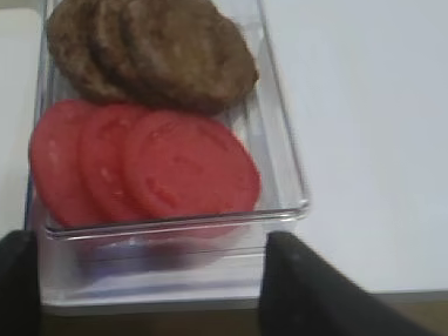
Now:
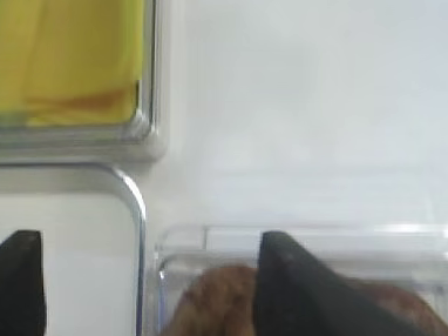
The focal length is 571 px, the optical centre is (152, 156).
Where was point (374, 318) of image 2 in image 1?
on the gripper
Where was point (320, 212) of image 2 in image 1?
out of view
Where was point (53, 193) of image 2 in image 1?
out of view
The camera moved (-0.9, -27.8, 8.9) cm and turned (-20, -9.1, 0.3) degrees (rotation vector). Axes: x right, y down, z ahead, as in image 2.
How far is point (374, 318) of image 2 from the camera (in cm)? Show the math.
Same point in image 1: it moves with the camera, so can't triangulate
Depth by eye ~ 8.2 cm
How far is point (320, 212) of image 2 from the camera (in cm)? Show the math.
Same point in image 1: out of view, so can't triangulate
Depth by eye ~ 26.6 cm
